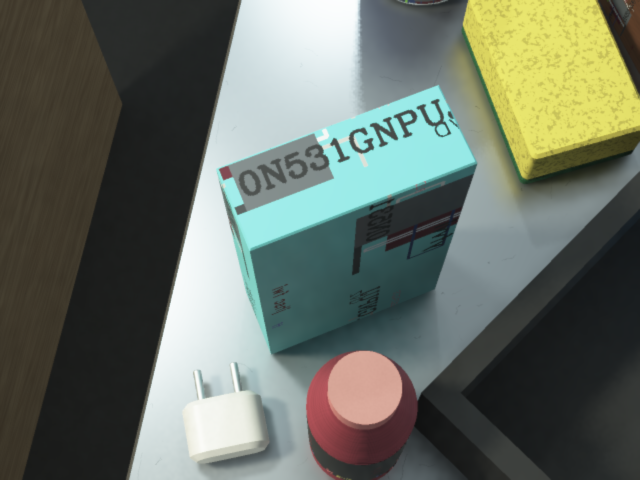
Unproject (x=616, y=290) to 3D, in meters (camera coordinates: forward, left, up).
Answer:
(0.574, -0.158, -0.027)

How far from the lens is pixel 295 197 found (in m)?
0.41

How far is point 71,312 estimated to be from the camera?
1451 mm

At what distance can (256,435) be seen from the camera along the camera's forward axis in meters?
0.53

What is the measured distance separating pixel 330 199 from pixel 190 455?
0.19 m

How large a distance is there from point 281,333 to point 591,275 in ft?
0.57

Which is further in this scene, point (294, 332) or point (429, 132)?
point (294, 332)

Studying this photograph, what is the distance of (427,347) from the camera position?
567 mm

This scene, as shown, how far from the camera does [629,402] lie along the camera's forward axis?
0.55 metres

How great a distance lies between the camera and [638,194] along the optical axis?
0.52 meters

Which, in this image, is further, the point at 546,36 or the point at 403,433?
the point at 546,36

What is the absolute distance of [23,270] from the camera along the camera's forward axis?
124.8 cm

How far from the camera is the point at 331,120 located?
2.005ft

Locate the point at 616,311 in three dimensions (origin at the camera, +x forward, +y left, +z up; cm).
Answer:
(57.0, -15.7, -3.8)

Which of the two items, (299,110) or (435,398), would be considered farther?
(299,110)

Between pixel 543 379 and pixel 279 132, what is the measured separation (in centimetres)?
19.9
